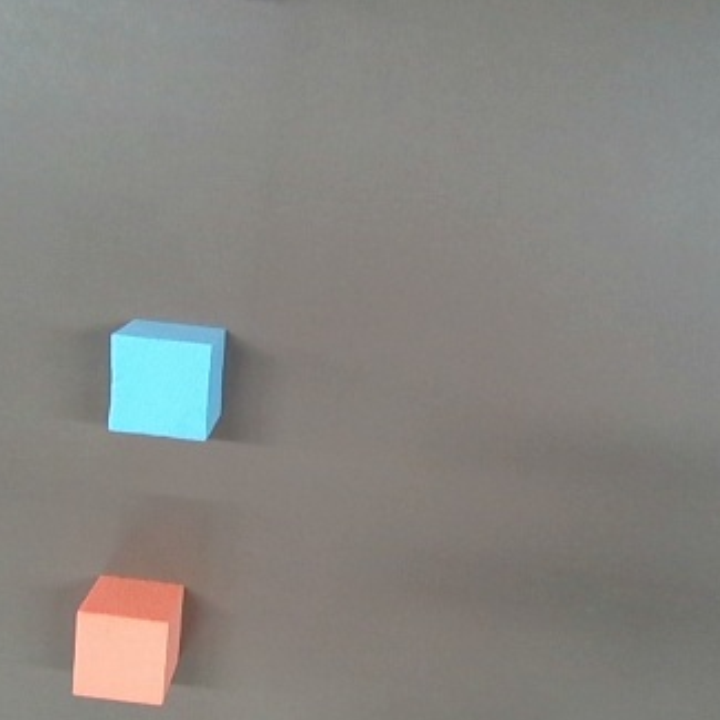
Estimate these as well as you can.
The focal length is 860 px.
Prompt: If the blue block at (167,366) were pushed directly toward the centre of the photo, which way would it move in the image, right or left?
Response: right

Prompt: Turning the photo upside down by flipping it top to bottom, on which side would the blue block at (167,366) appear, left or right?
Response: left

